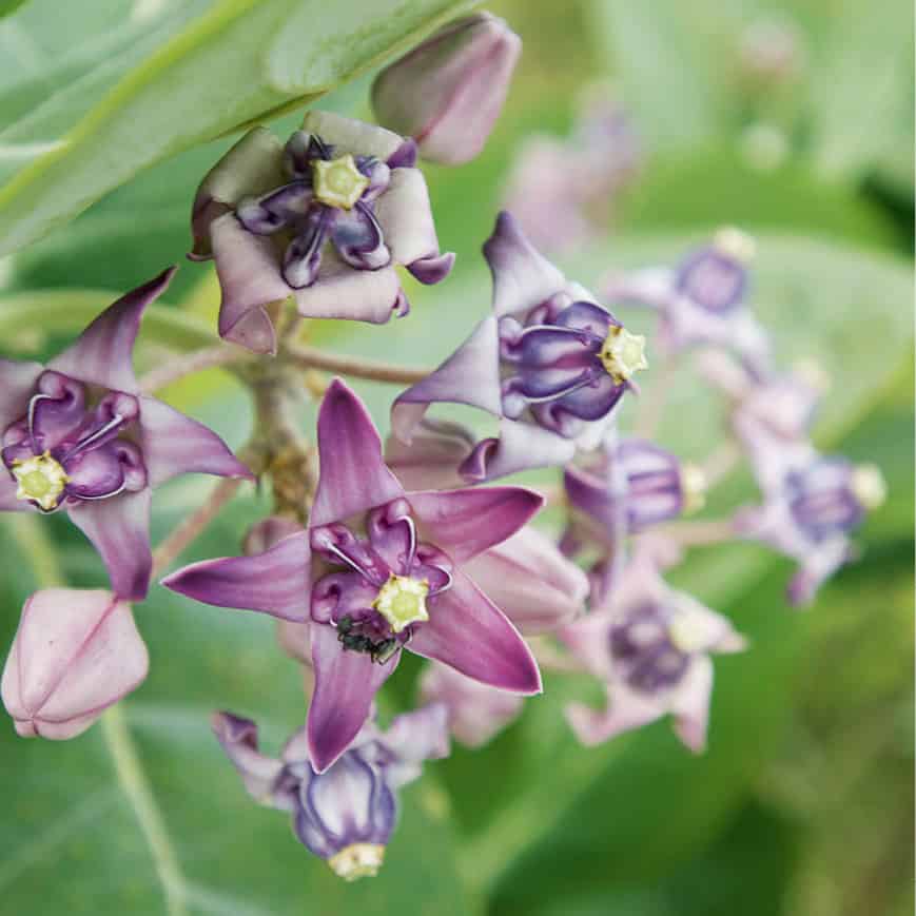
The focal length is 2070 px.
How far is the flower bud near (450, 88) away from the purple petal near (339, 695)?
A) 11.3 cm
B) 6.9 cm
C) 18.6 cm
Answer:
B) 6.9 cm
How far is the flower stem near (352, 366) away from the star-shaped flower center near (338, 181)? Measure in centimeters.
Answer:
2.9 cm
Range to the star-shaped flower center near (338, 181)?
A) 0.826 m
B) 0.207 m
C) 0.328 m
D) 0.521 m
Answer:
B) 0.207 m
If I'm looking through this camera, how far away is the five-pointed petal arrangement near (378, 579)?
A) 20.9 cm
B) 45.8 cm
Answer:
A) 20.9 cm
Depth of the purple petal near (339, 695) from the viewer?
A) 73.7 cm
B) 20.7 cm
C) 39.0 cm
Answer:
B) 20.7 cm
